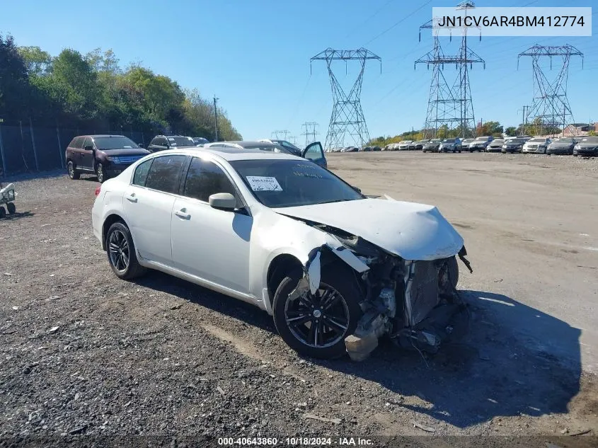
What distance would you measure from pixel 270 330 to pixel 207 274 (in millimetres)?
846

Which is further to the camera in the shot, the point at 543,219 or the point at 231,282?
the point at 543,219

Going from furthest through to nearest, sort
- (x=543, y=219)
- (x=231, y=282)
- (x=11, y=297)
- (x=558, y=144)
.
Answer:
(x=558, y=144), (x=543, y=219), (x=11, y=297), (x=231, y=282)

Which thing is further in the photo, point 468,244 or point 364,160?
point 364,160

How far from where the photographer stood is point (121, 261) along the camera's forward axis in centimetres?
615

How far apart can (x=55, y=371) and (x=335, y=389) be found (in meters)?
2.20

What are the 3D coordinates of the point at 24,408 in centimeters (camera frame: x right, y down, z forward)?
(-189, 126, 336)

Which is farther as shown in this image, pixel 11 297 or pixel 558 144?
pixel 558 144

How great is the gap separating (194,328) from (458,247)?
259 centimetres

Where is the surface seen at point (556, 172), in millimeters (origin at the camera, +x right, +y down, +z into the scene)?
(12569, -2521, 23828)

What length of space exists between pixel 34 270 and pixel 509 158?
3724 cm

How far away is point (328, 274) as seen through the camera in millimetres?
3971

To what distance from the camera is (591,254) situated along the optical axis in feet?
25.1

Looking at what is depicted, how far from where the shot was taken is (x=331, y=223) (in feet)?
13.6

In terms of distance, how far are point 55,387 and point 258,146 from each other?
12.6m

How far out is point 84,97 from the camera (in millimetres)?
35000

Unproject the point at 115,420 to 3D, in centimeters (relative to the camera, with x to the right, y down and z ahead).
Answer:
(-121, 130, 323)

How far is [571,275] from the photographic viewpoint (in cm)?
659

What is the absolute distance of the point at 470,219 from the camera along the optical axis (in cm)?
1072

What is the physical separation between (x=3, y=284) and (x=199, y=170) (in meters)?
2.97

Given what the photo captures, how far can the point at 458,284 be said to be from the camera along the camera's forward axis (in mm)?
6133

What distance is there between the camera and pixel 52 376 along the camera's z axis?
12.4ft

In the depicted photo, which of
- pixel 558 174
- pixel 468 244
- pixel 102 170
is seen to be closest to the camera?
pixel 468 244
